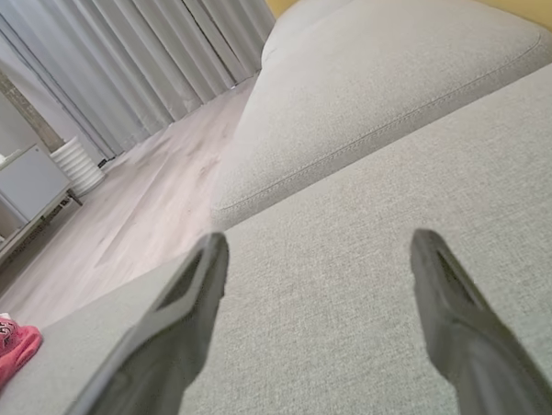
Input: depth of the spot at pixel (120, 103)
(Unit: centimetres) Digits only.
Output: 387.0
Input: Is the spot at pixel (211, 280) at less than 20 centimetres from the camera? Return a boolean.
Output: True
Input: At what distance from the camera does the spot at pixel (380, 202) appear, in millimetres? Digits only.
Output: 339
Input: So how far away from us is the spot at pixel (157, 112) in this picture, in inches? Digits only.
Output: 152.8
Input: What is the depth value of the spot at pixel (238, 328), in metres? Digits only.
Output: 0.308
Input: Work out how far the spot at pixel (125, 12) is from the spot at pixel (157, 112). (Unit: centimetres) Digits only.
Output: 78.8
